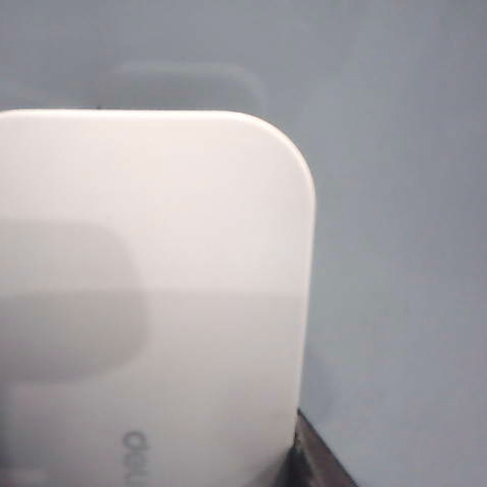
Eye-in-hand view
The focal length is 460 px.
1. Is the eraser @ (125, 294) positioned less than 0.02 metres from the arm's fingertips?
No
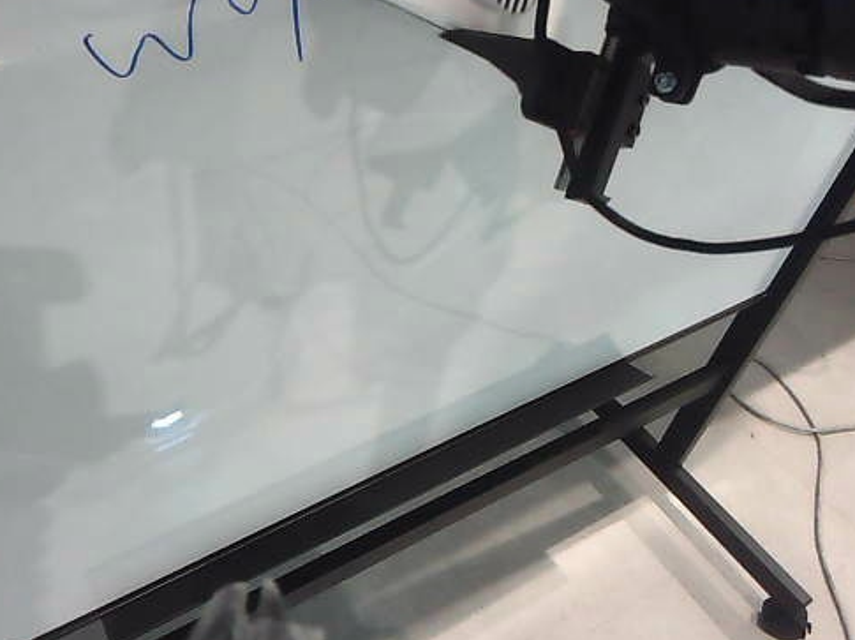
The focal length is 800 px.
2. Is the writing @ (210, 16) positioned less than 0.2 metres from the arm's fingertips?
No
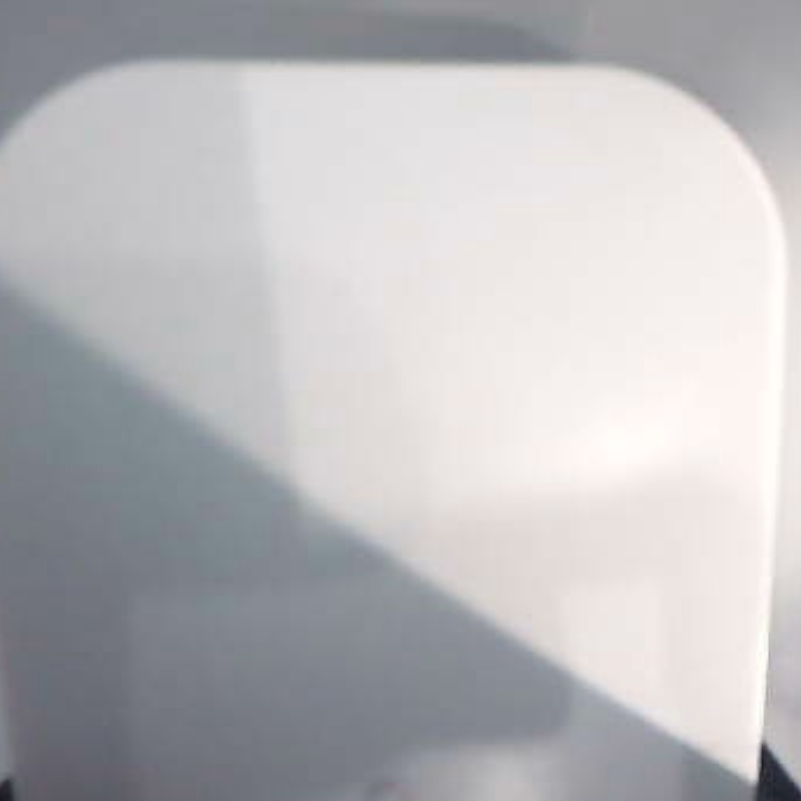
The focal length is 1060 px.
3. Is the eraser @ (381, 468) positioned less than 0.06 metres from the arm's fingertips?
Yes
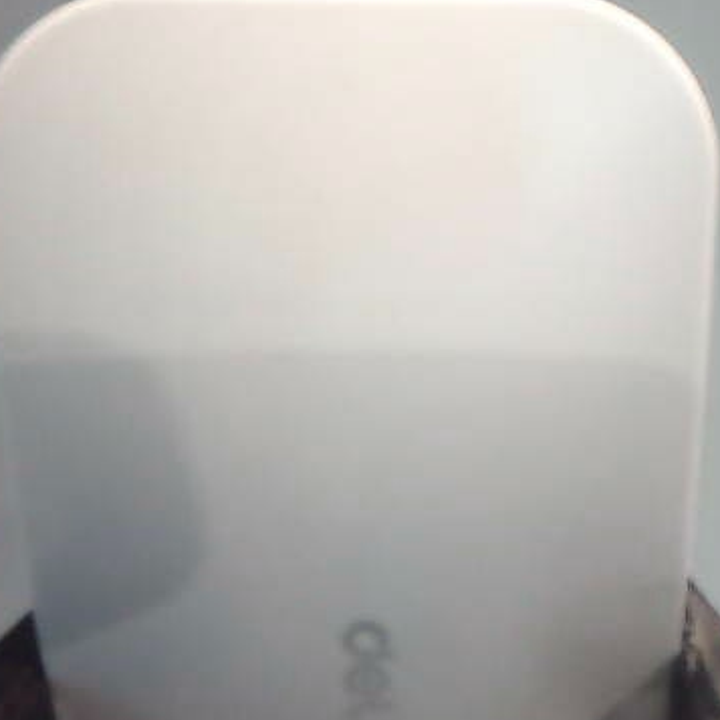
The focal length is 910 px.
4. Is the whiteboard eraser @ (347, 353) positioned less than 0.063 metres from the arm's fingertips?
Yes
